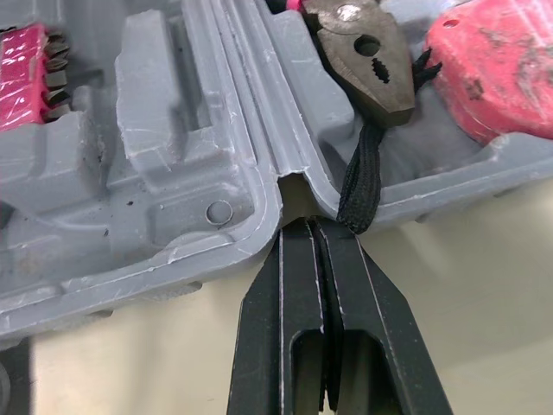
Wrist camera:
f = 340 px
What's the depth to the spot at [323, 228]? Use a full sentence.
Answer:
Looking through the camera, the spot at [323, 228] is about 8.5 centimeters away.
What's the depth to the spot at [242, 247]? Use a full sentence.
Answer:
Looking through the camera, the spot at [242, 247] is about 8.0 centimeters away.
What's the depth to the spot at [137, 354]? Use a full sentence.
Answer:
Looking through the camera, the spot at [137, 354] is about 8.8 centimeters away.
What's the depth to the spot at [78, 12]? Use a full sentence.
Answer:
Looking through the camera, the spot at [78, 12] is about 13.2 centimeters away.
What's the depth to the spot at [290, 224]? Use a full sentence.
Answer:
Looking through the camera, the spot at [290, 224] is about 9.0 centimeters away.
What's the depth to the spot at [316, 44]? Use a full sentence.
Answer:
Looking through the camera, the spot at [316, 44] is about 11.5 centimeters away.
